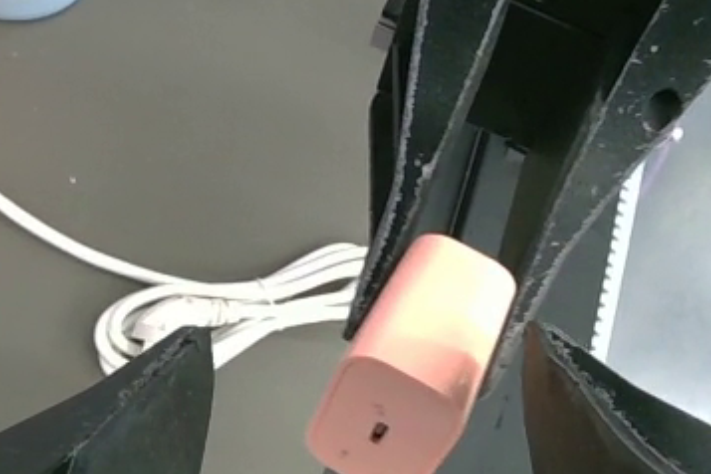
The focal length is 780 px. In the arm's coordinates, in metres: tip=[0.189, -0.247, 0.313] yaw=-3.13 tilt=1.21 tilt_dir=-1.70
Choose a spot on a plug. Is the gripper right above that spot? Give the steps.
Plug: pixel (391, 421)
Where the gripper would land: (363, 344)
Gap right in the image ~ 0.009 m
Gap up in the image ~ -0.013 m
Image right, in the arm's axes = (cos(yaw), sin(yaw)) = (cos(-3.13), sin(-3.13)) = (-1.000, -0.012)
Image up, in the arm's axes = (-sin(yaw), cos(yaw)) = (0.012, -1.000)
Move = gap right * image right + gap up * image up = 0.009 * (-1.000, -0.012) + (-0.013) * (0.012, -1.000) = (-0.009, 0.013) m
New position = tip + move = (0.189, -0.247) + (-0.009, 0.013) = (0.180, -0.234) m
Distance to move = sqrt((-0.009)**2 + 0.013**2) = 0.016 m
Lined up (within 0.02 m)? 0.016 < 0.02, so yes
